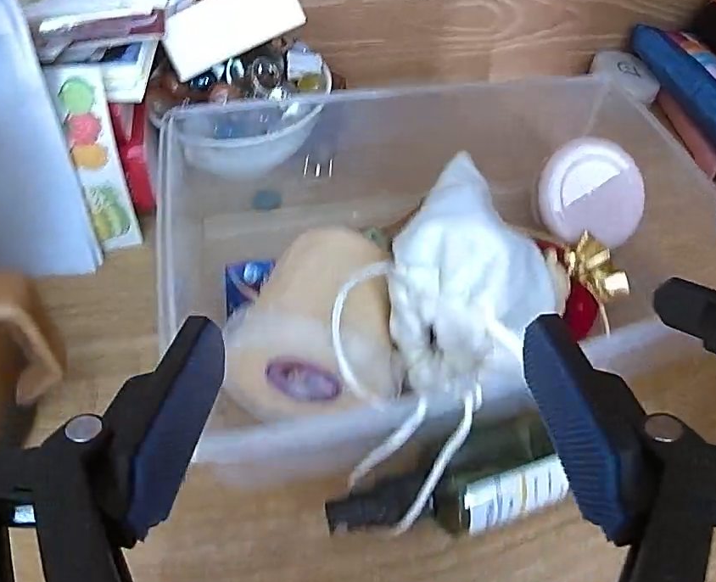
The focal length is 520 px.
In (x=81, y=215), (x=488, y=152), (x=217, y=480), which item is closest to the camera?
(x=217, y=480)

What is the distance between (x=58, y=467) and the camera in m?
0.067

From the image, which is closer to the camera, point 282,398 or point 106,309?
point 282,398

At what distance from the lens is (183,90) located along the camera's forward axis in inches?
9.79

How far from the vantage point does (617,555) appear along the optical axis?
189 millimetres

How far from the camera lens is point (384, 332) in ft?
0.566

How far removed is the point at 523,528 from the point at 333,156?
0.680ft

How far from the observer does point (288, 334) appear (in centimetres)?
17.2

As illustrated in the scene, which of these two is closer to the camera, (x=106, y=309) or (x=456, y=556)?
(x=456, y=556)

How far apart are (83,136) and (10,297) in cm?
9.8

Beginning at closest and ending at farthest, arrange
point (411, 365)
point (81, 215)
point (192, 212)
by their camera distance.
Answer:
point (411, 365)
point (81, 215)
point (192, 212)

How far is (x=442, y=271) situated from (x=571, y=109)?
6.83 inches

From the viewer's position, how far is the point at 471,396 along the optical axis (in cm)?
15.5

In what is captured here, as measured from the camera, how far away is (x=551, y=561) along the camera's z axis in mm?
189

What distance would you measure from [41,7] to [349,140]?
0.546 ft

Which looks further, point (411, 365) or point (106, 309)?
point (106, 309)

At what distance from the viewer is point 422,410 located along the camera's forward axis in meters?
0.151

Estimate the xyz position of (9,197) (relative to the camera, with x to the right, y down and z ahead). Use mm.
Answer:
(-170, -37, 210)

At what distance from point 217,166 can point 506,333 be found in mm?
171

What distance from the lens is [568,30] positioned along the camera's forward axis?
14.25 inches

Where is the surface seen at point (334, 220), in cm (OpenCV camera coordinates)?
(-1.3, -3.9, 28.9)

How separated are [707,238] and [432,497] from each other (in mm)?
184

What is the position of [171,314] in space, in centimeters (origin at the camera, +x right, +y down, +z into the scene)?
(-6.1, 0.9, 16.4)
